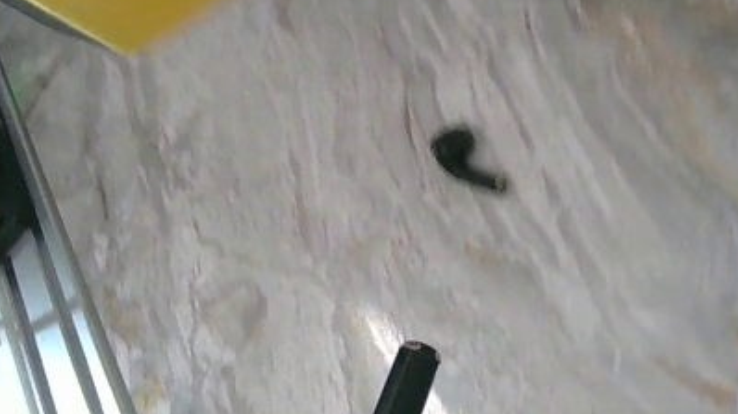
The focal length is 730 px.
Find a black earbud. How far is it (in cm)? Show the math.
Position in the image: (455, 143)
Endpoints: (442, 130), (486, 188)
Apparent span = sqrt((486 - 442)**2 + (188 - 130)**2) = 73 px
Physical span ~ 2.6 cm
Depth = focal length * physical span / apparent span = 730 * 2.6 / 73 = 26.0 cm
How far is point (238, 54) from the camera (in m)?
0.342
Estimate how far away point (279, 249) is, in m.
0.301
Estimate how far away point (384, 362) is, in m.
0.261
